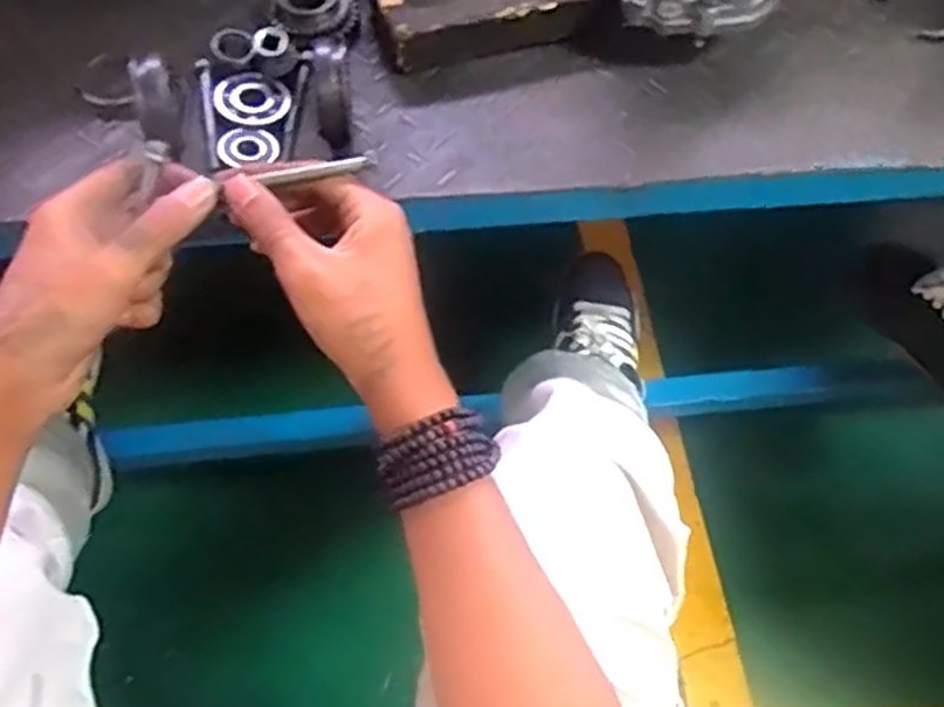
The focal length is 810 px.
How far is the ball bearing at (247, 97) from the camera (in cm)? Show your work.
Endpoints: (211, 101), (292, 101)
Physical size ≈ 6.0 cm
Size in the image = 292 - 211 = 81 px
Distance = focal length × physical size / size in the image = 810 × 6.0 / 81 = 60.0 cm
